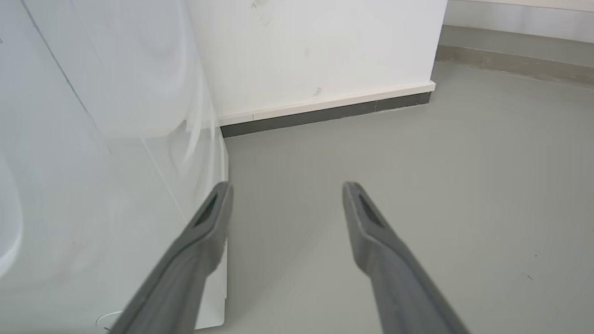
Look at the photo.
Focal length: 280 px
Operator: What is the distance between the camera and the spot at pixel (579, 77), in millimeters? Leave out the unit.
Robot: 1031
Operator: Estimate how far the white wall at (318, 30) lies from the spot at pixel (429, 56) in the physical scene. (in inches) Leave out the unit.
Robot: 14.0
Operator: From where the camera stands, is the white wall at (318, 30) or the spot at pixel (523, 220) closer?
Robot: spot at pixel (523, 220)
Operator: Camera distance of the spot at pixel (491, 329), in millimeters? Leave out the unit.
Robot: 436
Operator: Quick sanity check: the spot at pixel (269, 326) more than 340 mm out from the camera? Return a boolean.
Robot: True
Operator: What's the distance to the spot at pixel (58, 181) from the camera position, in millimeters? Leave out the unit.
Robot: 208
